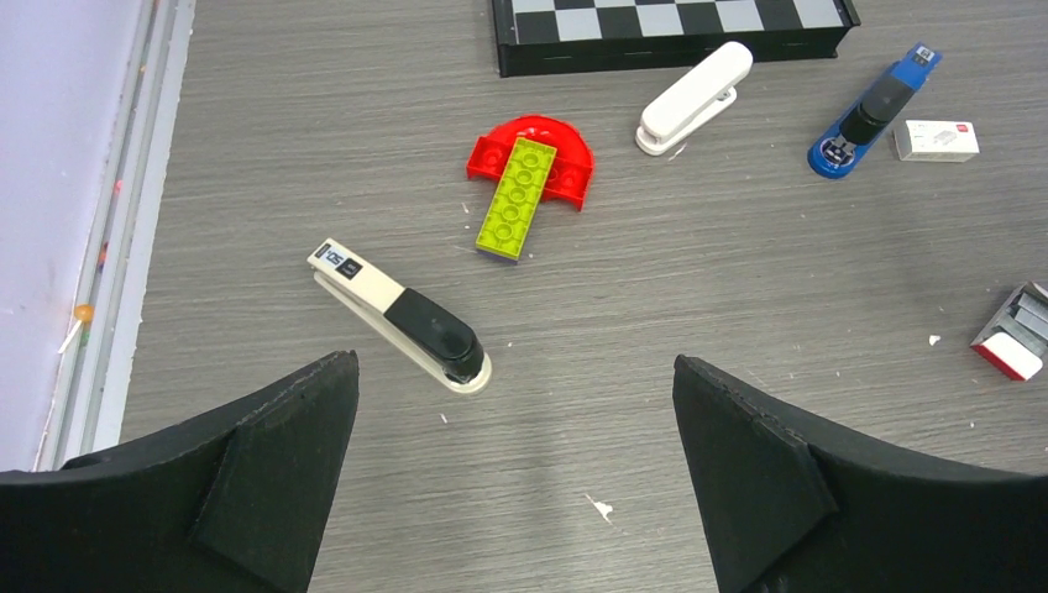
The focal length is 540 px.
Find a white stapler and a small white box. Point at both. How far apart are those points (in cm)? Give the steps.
White stapler: at (700, 95), depth ≈ 41.2 cm
Small white box: at (929, 141), depth ≈ 43.6 cm
Difference across the image ≈ 20.1 cm
Depth difference = 43.6 - 41.2 = 2.4 cm
Total distance = √(difference across the image² + depth difference²) = √(20.1² + 2.4²) = 20.2 cm
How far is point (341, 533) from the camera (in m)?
0.341
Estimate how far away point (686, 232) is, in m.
0.420
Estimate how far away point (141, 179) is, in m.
0.443
